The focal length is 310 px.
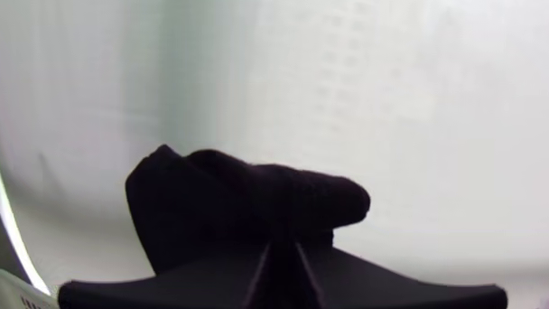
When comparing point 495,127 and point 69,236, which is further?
point 69,236

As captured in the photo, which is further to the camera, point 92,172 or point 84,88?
point 92,172

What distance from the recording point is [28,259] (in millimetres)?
666

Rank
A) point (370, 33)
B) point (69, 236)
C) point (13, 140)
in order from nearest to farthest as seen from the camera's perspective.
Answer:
1. point (370, 33)
2. point (13, 140)
3. point (69, 236)

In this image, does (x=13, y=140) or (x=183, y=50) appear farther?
(x=13, y=140)

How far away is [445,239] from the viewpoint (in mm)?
566

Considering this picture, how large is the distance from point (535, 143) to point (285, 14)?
1.709 feet

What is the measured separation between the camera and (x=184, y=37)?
41.3cm

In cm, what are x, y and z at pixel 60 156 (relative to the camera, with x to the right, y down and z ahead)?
(-41.6, 0.3, 50.4)

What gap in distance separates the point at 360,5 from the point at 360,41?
5.1cm

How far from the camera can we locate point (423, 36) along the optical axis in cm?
39.3

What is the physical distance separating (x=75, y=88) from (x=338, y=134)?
44.5 centimetres

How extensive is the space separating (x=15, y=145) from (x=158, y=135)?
36.3 cm

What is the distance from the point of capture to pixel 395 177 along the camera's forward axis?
1.656ft

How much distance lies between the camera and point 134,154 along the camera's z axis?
1.638 feet

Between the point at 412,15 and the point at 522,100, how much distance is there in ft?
0.87

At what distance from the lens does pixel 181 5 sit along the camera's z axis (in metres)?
0.39

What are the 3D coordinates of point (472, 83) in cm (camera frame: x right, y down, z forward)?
(31.6, -11.5, 41.7)

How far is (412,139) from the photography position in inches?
18.53

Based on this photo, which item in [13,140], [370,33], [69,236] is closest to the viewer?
[370,33]

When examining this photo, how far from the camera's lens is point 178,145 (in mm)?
491

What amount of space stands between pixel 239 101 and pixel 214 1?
0.15 metres

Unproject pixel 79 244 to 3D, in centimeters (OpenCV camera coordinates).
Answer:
(-46.0, 20.9, 60.9)
